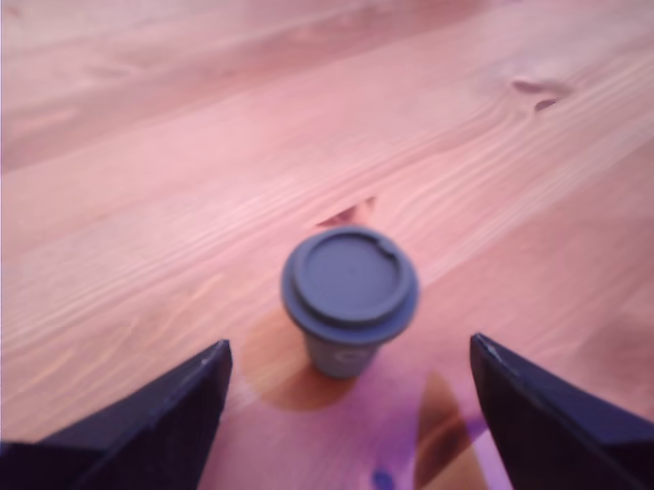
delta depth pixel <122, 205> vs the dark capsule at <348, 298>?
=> About 0.069 metres.
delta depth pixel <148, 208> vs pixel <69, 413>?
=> About 0.052 metres.
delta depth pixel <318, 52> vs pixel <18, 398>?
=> About 0.134 metres.
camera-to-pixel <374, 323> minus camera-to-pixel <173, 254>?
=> About -0.059 metres.
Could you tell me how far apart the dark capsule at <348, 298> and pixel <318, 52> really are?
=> About 0.198 metres.
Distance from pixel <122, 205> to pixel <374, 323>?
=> About 0.122 metres.
